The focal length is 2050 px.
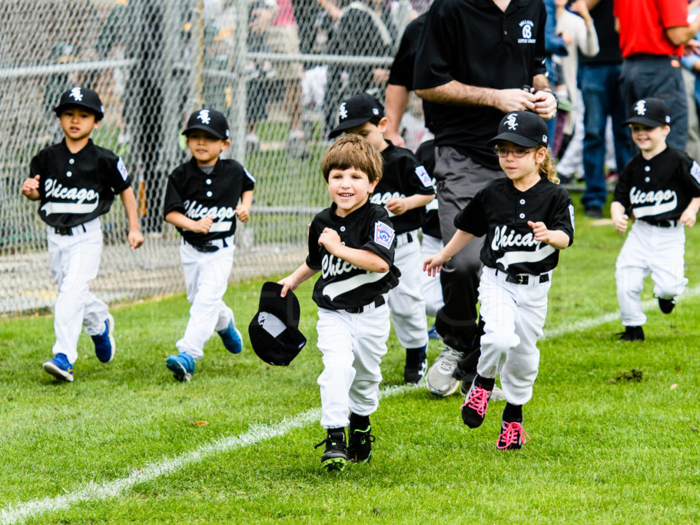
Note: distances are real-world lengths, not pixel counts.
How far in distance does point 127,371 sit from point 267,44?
24.3 feet

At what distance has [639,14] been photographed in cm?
1753

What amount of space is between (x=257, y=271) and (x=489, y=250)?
1023 cm

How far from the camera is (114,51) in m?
17.9

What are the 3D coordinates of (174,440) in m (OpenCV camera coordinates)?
(-0.84, 0.85, 9.81)

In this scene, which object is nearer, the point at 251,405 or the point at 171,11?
the point at 251,405

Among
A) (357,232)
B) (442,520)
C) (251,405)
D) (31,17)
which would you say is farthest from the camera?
(31,17)

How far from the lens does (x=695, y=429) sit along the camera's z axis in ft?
31.8

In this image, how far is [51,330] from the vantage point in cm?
1492

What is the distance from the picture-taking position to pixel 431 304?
14.2 meters

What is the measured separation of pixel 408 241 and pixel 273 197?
8018 millimetres

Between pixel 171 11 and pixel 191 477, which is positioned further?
pixel 171 11

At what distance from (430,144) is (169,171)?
16.7ft

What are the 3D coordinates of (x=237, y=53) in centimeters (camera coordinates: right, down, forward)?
(-104, -193, 1895)

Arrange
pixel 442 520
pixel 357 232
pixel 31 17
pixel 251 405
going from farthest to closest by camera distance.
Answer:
pixel 31 17 → pixel 251 405 → pixel 357 232 → pixel 442 520

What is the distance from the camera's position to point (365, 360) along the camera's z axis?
8945 mm

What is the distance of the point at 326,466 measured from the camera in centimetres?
860

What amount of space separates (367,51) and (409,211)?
31.5ft

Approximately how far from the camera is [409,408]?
1083cm

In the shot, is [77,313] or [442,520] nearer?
[442,520]

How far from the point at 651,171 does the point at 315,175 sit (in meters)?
7.53

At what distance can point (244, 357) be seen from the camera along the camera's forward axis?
1376 cm

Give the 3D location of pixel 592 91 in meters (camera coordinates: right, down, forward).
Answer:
(2.87, -2.02, 24.26)
